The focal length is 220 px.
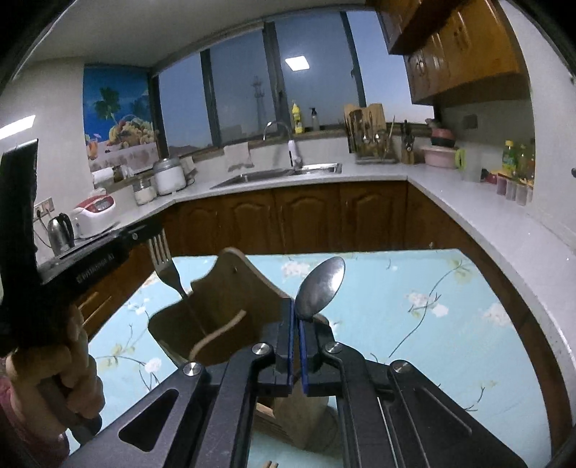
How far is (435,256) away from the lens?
405 millimetres

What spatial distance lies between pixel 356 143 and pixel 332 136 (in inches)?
9.84

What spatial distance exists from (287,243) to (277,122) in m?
0.925

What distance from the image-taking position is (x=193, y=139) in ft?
5.950

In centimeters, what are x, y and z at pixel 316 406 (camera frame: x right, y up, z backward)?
(2.2, -14.5, -16.3)

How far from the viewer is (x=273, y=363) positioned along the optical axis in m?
0.077

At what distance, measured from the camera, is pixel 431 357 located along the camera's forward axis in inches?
8.51

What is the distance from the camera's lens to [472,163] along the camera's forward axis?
72.3cm

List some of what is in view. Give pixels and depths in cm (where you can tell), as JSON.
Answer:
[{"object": "kettle", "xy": [59, 232]}, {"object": "fork", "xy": [166, 265], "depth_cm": 18.0}, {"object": "wooden utensil holder", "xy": [220, 310], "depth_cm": 19.1}, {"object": "metal spoon", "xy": [320, 286], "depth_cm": 11.1}]

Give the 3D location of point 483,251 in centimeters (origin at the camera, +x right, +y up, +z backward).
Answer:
(42.1, -0.9, -35.6)

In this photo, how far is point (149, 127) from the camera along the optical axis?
1.669m

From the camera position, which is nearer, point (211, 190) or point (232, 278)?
point (232, 278)

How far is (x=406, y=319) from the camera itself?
0.284 m

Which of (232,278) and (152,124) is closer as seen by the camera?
(232,278)

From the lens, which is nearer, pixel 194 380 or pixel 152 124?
pixel 194 380

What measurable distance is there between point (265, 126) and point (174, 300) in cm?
168.0

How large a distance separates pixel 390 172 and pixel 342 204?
0.322 m

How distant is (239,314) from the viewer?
0.168 meters
